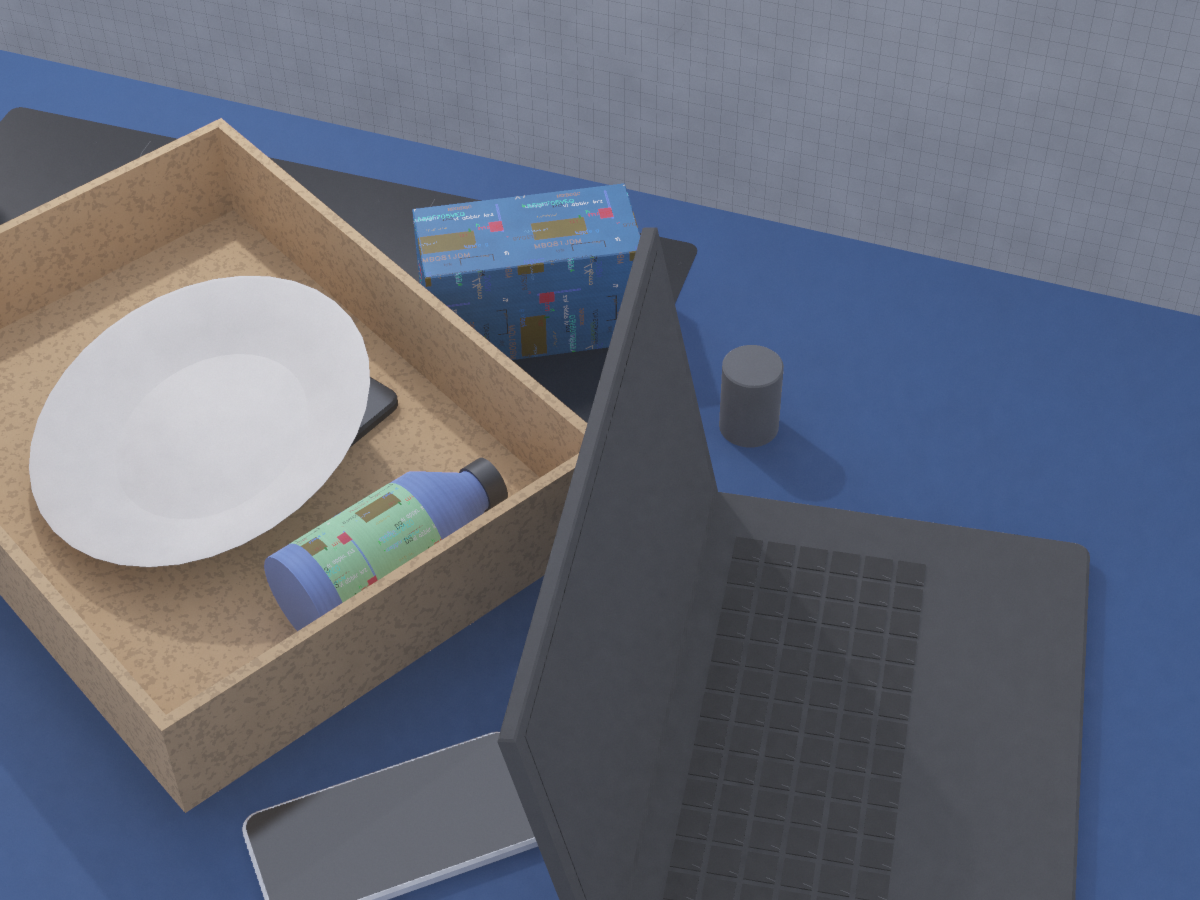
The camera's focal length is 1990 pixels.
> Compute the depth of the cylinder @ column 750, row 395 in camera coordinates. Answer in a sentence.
The camera is 47.2 inches from the cylinder @ column 750, row 395.
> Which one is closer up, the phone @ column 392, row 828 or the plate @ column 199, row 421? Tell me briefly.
The phone, it seems.
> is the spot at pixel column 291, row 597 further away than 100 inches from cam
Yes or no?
No.
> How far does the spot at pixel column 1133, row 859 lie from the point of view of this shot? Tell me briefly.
Around 40.7 inches.
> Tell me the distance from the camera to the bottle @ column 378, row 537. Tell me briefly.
Looks like 43.6 inches.
